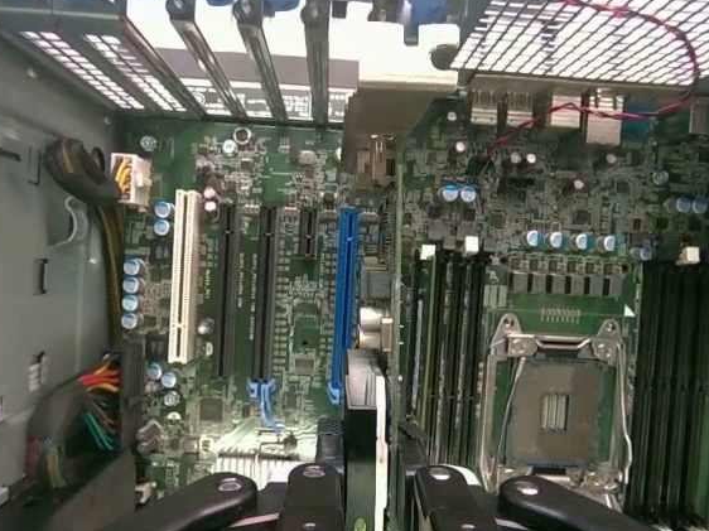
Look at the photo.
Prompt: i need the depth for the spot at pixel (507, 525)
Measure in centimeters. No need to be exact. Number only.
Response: 9

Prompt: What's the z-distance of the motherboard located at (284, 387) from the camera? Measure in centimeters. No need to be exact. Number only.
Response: 26

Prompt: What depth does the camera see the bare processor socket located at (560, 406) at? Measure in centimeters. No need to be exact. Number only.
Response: 26

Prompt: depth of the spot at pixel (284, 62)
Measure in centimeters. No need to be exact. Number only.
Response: 18

